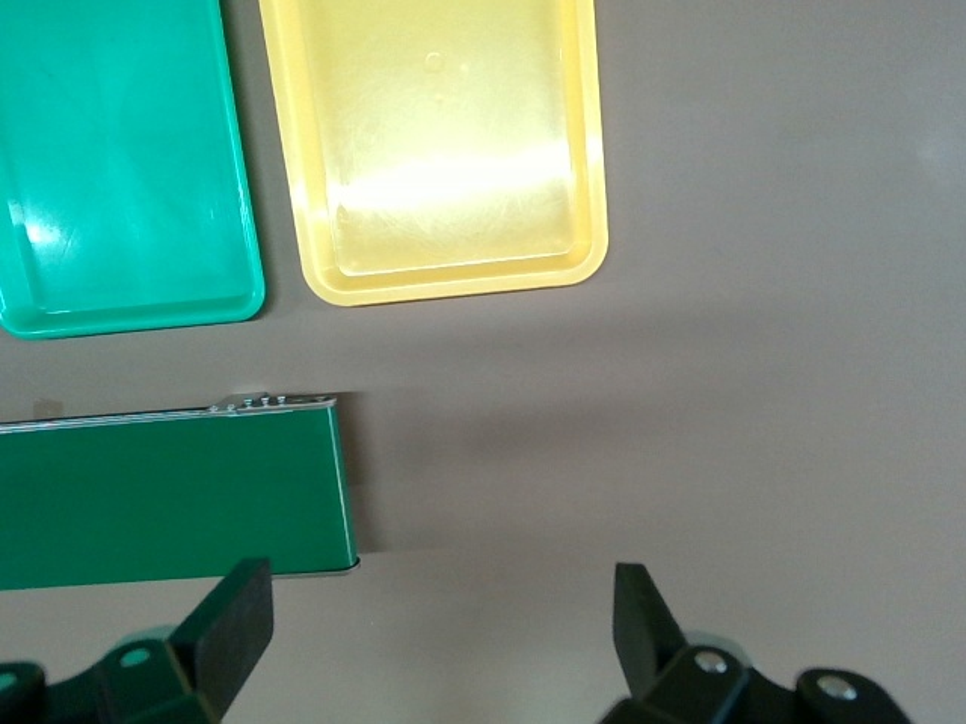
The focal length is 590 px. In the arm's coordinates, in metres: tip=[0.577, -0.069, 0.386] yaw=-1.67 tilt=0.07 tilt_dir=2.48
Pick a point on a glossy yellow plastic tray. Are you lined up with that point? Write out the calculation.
Glossy yellow plastic tray: pixel (438, 150)
Going straight down, the gripper lands at: (485, 357)
Gap right in the picture ≈ -0.039 m
Gap up in the picture ≈ 0.185 m
Picture right, in the arm's axes = (cos(yaw), sin(yaw)) = (cos(-1.67), sin(-1.67)) = (-0.099, -0.995)
Picture up, in the arm's axes = (-sin(yaw), cos(yaw)) = (0.995, -0.099)
Move = gap right * picture right + gap up * picture up = -0.039 * (-0.099, -0.995) + 0.185 * (0.995, -0.099) = (0.188, 0.020) m
New position = tip + move = (0.577, -0.069) + (0.188, 0.020) = (0.765, -0.049) m
Length of the move = sqrt(0.188^2 + 0.020^2) = 0.189 m
Lined up (within 0.02 m)? 0.189 >= 0.02, so no
